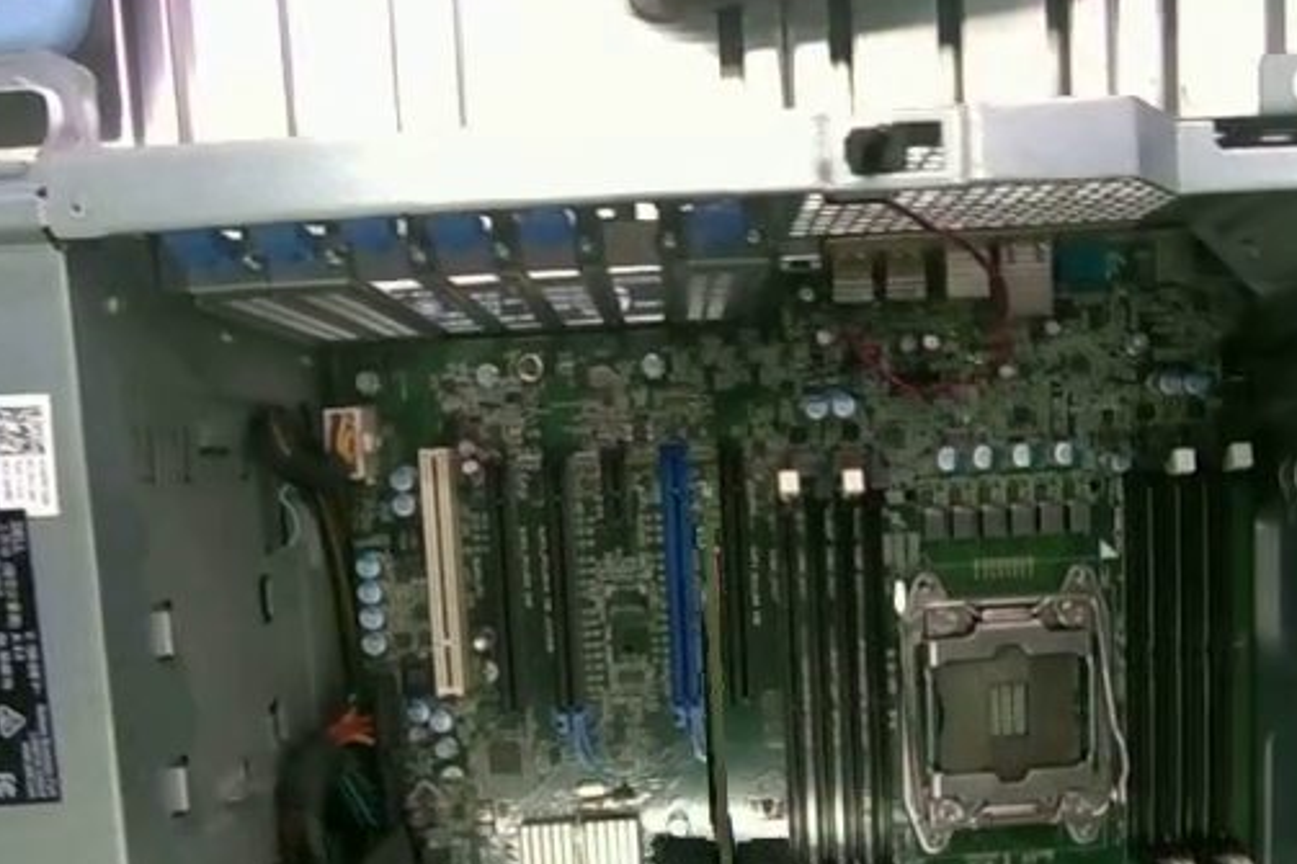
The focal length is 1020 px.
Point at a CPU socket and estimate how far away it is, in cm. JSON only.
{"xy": [1009, 689], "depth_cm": 36.7}
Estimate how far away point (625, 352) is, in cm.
35.9
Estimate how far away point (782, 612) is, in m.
0.363
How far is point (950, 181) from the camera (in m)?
0.208
